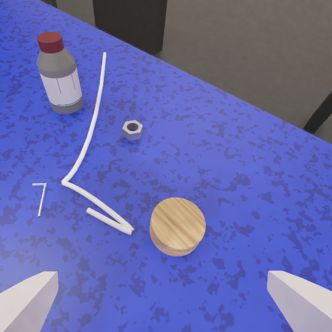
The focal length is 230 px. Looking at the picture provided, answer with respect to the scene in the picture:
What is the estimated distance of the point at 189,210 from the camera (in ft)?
0.80

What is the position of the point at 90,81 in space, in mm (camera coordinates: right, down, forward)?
(-135, -151, 400)

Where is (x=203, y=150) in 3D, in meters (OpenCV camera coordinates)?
(0.051, -0.022, 0.331)

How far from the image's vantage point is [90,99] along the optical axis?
369 mm

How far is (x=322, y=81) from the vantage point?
2.09 meters

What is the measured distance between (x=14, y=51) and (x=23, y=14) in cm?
17.9

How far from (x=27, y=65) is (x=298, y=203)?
488 mm

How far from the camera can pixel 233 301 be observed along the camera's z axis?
8.72 inches

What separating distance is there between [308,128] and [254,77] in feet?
2.13

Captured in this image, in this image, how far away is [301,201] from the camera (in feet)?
0.98

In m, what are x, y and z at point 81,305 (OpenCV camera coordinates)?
(-0.076, 0.125, 0.201)

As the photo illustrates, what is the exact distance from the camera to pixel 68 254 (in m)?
0.23

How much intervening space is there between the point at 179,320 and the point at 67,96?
0.999 ft

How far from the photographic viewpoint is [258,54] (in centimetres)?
227.7

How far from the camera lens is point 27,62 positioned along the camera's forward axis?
0.41 meters

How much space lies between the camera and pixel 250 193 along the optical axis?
0.973 feet
